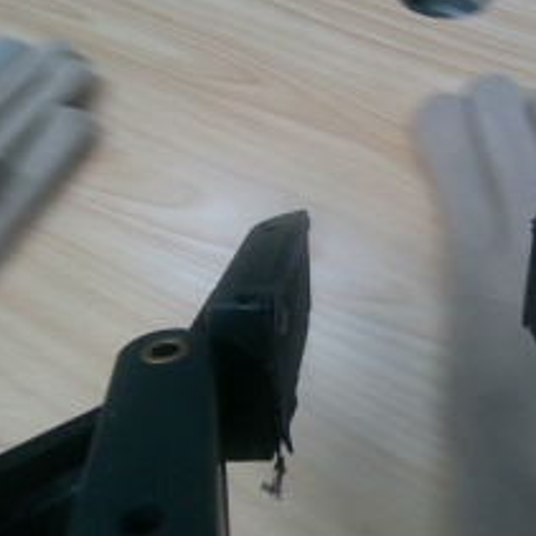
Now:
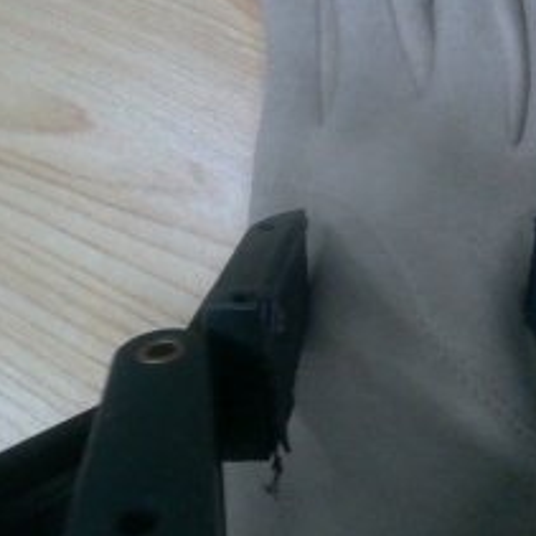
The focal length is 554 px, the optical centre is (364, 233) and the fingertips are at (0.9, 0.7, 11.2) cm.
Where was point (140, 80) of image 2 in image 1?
[346, 220]
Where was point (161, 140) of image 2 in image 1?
[369, 264]
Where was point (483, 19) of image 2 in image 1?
out of view
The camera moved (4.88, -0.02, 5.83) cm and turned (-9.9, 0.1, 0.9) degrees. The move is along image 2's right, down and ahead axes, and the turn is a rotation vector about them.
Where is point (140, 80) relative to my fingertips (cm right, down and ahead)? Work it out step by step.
Match in image 1: (346, 220)
Lens distortion: small
Without the rotation = (346, 220) rotated by (9.9, -0.1, -0.9) degrees = (344, 123)
Shift in x = 344 - 140 = 204 px
Pixels from centre = 344 - 364 = -20 px
Depth = (focal length · move right - pixels from centre · move ahead) / shift = (554 · 4.88 - (-20) · 5.83) / 204 = (2703.52 - (-116.6)) / 204 = 2820.12 / 204 = 13.8 cm
Right of the camera = (x - centre x) · depth / focal length = (140 - 364) · 13.8 / 554 = -5.6 cm
Down from the camera = (y - centre y) · depth / focal length = (80 - 233) · 13.8 / 554 = -3.8 cm
From the fingertips = (right, down, depth) - fingertips = (-5.6, -3.8, 13.8) - (0.9, 0.7, 11.2) = (-6.5, -4.5, 2.6) cm
Between the fingers? no
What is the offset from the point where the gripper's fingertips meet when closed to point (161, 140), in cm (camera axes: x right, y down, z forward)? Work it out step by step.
Match in image 1: (369, 264)
Lens distortion: small
Without the rotation = (369, 264) rotated by (9.9, -0.1, -0.9) degrees = (368, 168)
Shift in x = 368 - 161 = 207 px
Pixels from centre = 368 - 364 = 4 px
Depth = (focal length · move right - pixels from centre · move ahead) / shift = (554 · 4.88 - 4 · 5.83) / 207 = (2703.52 - 23.32) / 207 = 2680.2 / 207 = 12.9 cm
Right of the camera = (x - centre x) · depth / focal length = (161 - 364) · 12.9 / 554 = -4.7 cm
Down from the camera = (y - centre y) · depth / focal length = (140 - 233) · 12.9 / 554 = -2.2 cm
From the fingertips = (right, down, depth) - fingertips = (-4.7, -2.2, 12.9) - (0.9, 0.7, 11.2) = (-5.6, -2.9, 1.7) cm
Between the fingers? no
